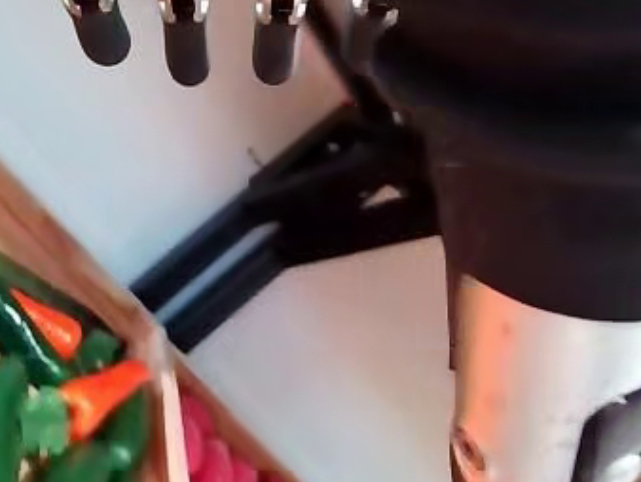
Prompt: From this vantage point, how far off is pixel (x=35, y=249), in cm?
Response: Roughly 61.5 cm.

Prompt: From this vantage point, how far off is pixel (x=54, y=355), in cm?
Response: Roughly 46.8 cm.

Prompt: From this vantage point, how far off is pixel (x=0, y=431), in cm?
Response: Roughly 34.9 cm.

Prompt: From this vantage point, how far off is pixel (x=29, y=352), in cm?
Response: Roughly 45.3 cm.

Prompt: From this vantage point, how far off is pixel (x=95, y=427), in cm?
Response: Roughly 45.9 cm.

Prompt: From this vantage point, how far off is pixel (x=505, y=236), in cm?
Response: Roughly 8.2 cm.

